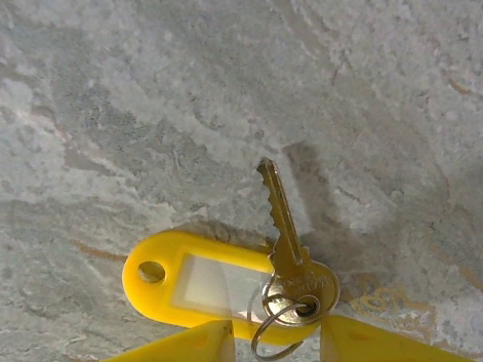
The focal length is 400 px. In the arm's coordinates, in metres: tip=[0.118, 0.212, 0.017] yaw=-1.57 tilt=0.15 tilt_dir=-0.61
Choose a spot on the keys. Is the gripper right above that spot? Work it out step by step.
Keys: pixel (293, 269)
Where the gripper would land: (277, 328)
Error right in the image ≈ 0.004 m
Error up in the image ≈ 0.016 m
Image right, in the arm's axes = (cos(yaw), sin(yaw)) = (cos(-1.57), sin(-1.57)) = (0.001, -1.000)
Image up, in the arm's axes = (-sin(yaw), cos(yaw)) = (1.000, 0.001)
Move = error right × image right + error up × image up = 0.004 × (0.001, -1.000) + 0.016 × (1.000, 0.001) = (0.016, -0.004) m
Target = tip + move = (0.118, 0.212) + (0.016, -0.004) = (0.134, 0.208) m
Distance to move = √(0.016² + (-0.004)²) = 0.016 m
Lined up (within 0.02 m)? 0.016 < 0.02, so yes
